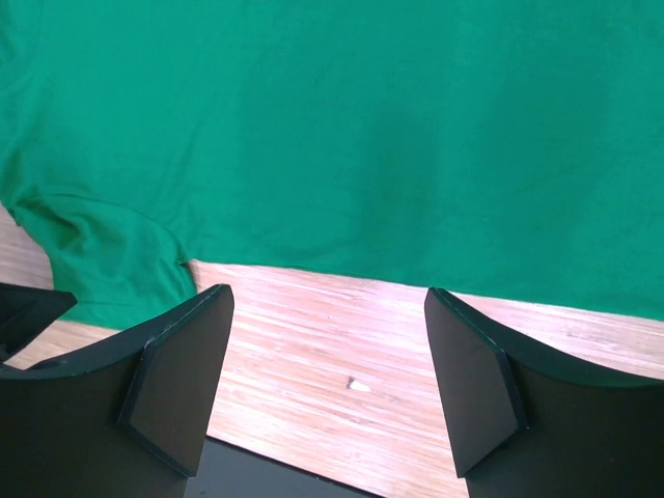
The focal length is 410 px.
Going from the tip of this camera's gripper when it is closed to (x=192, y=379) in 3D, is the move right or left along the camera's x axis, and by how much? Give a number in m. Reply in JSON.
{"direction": "left", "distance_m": 0.035}

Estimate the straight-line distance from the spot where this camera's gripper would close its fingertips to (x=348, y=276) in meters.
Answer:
0.160

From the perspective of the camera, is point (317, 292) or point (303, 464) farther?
point (303, 464)

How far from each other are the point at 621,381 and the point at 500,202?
220mm

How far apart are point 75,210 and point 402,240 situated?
30.0 centimetres

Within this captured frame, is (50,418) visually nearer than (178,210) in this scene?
Yes

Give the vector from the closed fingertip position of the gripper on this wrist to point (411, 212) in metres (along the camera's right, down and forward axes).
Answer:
(0.057, -0.043, 0.135)

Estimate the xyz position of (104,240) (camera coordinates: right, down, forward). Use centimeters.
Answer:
(-20.9, -0.8, 36.8)

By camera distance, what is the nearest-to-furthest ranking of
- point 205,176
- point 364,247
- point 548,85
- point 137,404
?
1. point 137,404
2. point 548,85
3. point 364,247
4. point 205,176

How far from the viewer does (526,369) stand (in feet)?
0.244

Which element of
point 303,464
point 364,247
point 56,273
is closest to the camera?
point 364,247

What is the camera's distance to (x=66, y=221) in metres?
0.375

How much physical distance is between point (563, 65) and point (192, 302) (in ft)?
0.825

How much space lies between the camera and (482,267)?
27.8 cm

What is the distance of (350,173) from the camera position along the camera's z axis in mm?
292

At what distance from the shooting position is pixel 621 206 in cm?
24.7

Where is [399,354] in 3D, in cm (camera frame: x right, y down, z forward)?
(5.0, 8.0, 30.9)

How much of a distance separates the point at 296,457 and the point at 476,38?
353 mm

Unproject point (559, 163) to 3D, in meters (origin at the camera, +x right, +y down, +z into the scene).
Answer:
(0.142, -0.053, 0.253)

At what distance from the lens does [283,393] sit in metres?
0.346

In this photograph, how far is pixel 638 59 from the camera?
9.11 inches

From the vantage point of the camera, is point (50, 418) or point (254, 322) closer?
point (50, 418)

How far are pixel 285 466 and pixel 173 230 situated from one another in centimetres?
22.9

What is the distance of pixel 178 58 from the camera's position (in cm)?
31.4

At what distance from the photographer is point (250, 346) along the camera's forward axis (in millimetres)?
346

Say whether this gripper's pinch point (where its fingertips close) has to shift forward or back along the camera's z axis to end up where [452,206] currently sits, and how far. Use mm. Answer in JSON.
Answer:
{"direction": "forward", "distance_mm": 126}

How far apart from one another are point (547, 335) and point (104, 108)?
0.390 m
